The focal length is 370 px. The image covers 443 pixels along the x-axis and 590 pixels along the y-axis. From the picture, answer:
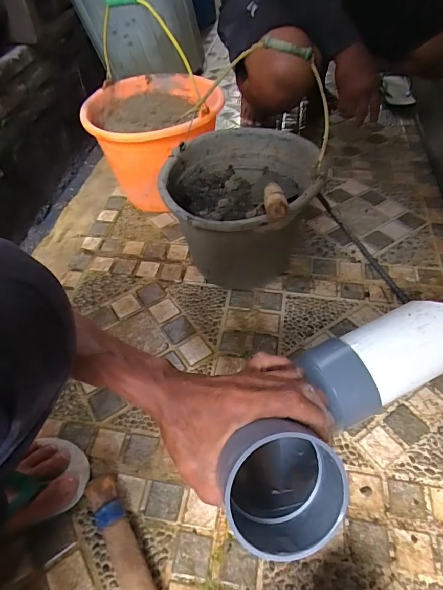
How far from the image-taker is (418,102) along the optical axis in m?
1.117

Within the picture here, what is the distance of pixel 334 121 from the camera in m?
1.165

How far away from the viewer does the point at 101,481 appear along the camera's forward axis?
472 millimetres

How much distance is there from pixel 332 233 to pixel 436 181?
13.51 inches

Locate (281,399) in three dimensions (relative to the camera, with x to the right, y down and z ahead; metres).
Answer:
(0.050, 0.087, 0.314)

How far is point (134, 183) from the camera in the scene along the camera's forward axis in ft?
2.670

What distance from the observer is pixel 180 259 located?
0.783m

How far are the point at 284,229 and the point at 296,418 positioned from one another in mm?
364

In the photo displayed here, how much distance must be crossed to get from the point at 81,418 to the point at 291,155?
0.590m

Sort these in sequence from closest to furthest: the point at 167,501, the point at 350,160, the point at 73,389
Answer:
the point at 167,501, the point at 73,389, the point at 350,160

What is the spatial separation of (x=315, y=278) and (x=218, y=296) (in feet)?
0.641

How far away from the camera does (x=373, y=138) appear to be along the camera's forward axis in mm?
1080

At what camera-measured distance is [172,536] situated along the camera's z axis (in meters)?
0.457

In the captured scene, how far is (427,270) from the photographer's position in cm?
74.5

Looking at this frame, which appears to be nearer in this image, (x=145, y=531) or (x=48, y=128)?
(x=145, y=531)

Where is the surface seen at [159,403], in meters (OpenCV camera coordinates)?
(-0.057, 0.100, 0.344)

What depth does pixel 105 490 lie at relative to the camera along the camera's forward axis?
0.466m

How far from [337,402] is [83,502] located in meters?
0.348

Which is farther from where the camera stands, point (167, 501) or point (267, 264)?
point (267, 264)

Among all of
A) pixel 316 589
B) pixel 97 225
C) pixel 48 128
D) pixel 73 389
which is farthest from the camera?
pixel 48 128

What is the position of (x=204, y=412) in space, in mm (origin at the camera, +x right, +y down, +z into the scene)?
(-14, 101, 322)

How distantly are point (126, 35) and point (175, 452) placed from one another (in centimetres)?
141.1

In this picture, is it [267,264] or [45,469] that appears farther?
[267,264]
